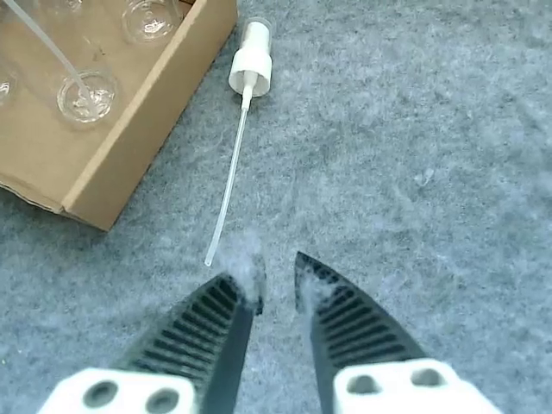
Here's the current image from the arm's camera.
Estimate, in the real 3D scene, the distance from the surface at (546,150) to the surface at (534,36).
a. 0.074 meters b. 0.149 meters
a
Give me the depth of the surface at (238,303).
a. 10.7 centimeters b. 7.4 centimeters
a
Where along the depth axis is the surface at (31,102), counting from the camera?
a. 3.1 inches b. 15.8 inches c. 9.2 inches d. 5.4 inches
c
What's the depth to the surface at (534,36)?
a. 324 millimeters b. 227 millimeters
b
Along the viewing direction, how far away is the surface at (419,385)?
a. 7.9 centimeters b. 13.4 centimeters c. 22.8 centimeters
a
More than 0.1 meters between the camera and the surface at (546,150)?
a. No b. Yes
b
